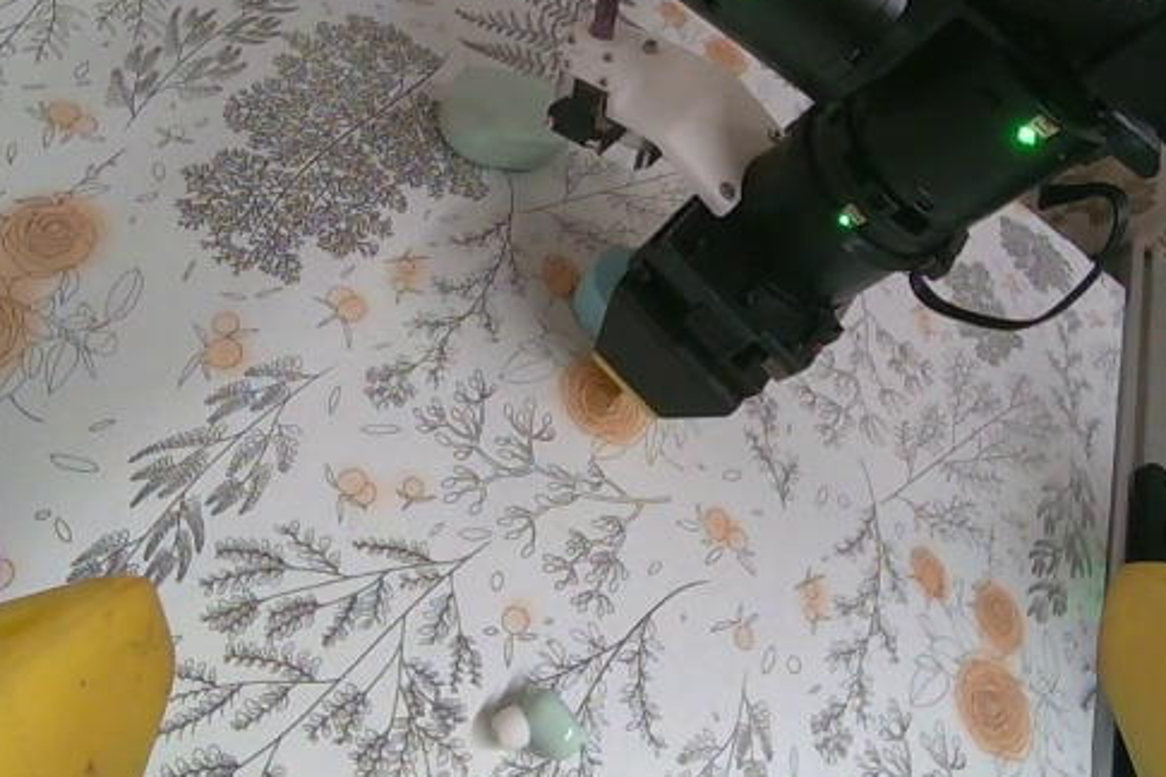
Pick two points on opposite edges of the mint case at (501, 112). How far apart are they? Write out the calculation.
Physical size ~ 4.5 cm
Endpoints: (501, 68), (501, 169)
Size in the image = 169 - 68 = 101 px
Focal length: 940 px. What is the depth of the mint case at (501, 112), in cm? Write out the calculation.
Depth = focal length * physical size / size in the image = 940 * 4.5 / 101 = 41.9 cm
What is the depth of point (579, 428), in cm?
35.7
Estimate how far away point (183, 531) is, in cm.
27.2
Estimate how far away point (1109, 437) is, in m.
0.52
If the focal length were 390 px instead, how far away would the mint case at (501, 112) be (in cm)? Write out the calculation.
Depth = focal length * physical size / size in the image = 390 * 4.5 / 101 = 17.4 cm
